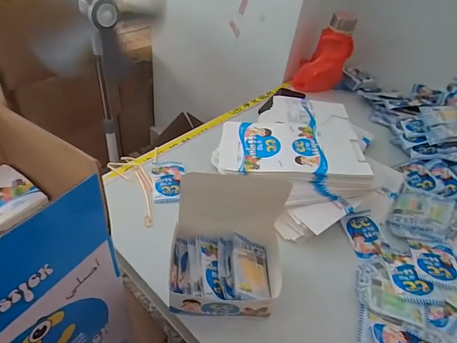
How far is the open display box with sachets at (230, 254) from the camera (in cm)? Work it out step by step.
Edge pixels: (230, 174), (230, 315)
Physical size ≈ 19.2 cm
Apparent size = 315 - 174 = 141 px
Focal length ≈ 330 px
Distance from the camera = focal length × physical size / apparent size = 330 × 19.2 / 141 = 44.9 cm
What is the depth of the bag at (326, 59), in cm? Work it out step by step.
Edge pixels: (344, 33), (308, 92)
Physical size ≈ 19.3 cm
Apparent size = √((344 - 308)² + (92 - 33)²) = 69 px
Distance from the camera = focal length × physical size / apparent size = 330 × 19.3 / 69 = 92.3 cm
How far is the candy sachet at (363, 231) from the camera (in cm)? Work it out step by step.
Edge pixels: (352, 212), (373, 257)
Physical size ≈ 8.7 cm
Apparent size = √((373 - 352)² + (257 - 212)²) = 50 px
Distance from the camera = focal length × physical size / apparent size = 330 × 8.7 / 50 = 57.4 cm
